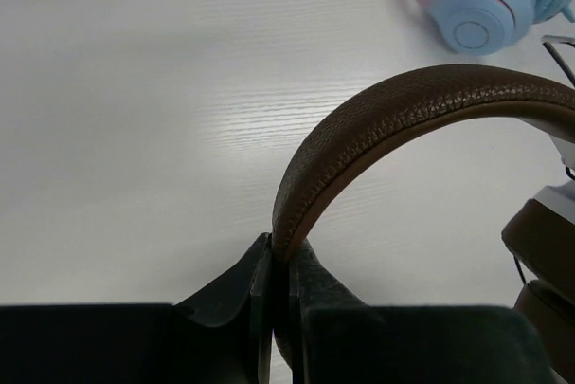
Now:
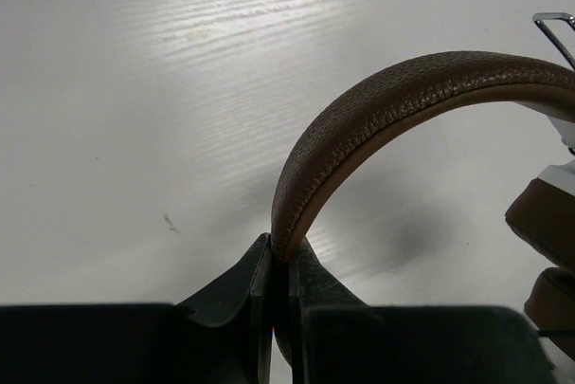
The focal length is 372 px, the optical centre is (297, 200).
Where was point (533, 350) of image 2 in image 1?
on the gripper
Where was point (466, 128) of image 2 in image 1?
[467, 261]
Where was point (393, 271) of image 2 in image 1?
hidden
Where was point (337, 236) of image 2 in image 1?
hidden
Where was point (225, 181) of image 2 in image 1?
hidden
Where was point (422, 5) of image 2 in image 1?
[440, 182]
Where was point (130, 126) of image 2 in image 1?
hidden
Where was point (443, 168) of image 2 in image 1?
[449, 287]
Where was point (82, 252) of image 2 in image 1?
hidden
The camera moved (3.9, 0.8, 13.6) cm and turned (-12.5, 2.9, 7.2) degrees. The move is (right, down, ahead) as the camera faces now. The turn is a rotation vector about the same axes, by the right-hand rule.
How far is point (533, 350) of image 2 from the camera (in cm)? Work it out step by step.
In image 1: it moves with the camera, so can't triangulate
Depth ≈ 3.4 cm
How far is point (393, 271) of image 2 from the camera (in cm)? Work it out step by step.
In image 1: hidden, so can't triangulate
Depth ≈ 26.0 cm
